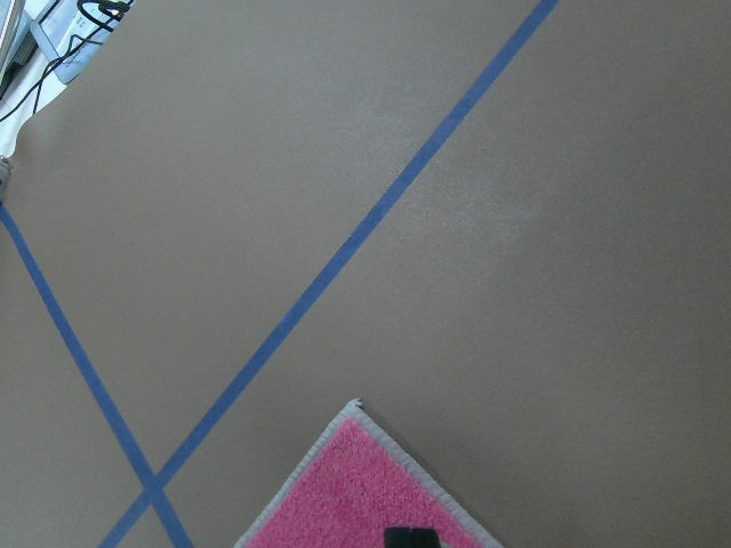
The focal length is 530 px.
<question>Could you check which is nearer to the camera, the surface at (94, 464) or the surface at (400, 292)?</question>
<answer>surface at (400, 292)</answer>
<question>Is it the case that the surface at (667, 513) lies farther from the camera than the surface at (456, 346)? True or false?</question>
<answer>False</answer>
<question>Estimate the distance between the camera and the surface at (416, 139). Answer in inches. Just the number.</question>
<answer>12.1</answer>
